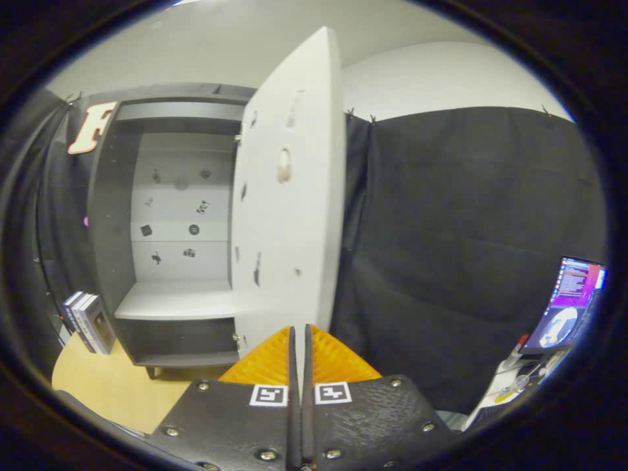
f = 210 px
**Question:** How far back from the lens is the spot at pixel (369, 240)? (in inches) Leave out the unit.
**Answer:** 40.1

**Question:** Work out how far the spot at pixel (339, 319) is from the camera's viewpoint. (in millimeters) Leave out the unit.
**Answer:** 1106

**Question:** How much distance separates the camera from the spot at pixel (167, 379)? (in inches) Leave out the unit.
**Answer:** 15.7

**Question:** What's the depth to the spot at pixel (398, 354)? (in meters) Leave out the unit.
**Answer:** 0.790

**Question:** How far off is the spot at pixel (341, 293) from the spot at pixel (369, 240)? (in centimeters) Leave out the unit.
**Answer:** 37.4

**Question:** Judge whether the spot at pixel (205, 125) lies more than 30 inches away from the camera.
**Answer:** nope

